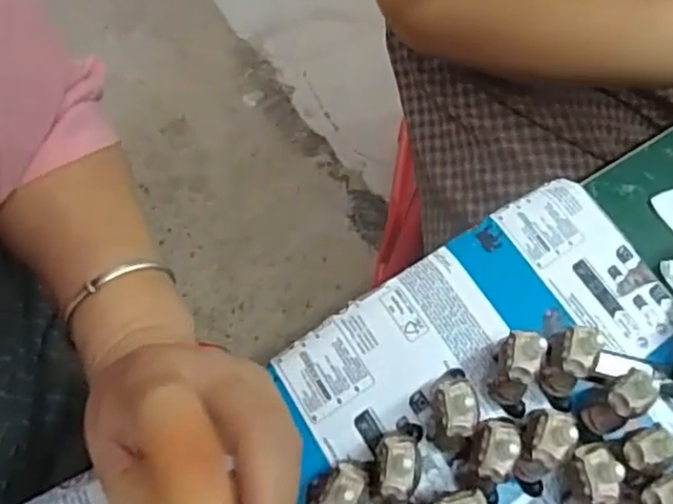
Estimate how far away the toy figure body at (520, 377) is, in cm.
30.0
